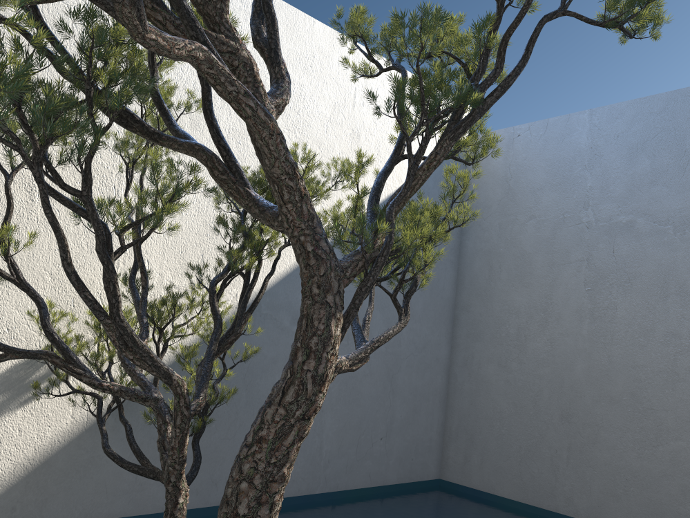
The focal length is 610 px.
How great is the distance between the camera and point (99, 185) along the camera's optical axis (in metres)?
3.01

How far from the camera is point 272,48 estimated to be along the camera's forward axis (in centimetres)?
189

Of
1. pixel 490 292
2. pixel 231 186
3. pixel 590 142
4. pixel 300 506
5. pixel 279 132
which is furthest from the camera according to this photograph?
pixel 490 292

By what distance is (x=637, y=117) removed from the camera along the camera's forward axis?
4.05m

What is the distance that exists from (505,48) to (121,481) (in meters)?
2.63

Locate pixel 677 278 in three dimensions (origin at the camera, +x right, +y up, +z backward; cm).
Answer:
(200, -12, -368)

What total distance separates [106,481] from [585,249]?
326cm

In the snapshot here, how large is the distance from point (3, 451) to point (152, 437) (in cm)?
70

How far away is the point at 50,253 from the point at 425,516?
2635 millimetres

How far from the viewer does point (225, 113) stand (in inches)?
138

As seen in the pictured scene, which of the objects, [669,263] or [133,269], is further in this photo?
[669,263]

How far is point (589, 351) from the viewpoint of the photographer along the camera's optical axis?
157 inches

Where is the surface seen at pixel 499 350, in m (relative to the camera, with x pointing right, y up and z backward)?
(1.15, -0.68, -4.49)

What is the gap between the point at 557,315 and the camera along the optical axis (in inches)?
166

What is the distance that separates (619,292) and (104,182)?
3.13 m

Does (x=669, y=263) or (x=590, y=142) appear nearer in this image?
(x=669, y=263)

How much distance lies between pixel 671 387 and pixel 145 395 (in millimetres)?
3061

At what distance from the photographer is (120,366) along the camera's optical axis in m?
2.72

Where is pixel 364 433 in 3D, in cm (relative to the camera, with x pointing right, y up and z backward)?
(13, -120, -415)

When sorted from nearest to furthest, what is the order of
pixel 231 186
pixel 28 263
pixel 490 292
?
pixel 231 186, pixel 28 263, pixel 490 292

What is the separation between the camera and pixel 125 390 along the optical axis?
2.01 meters

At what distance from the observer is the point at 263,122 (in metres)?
1.53
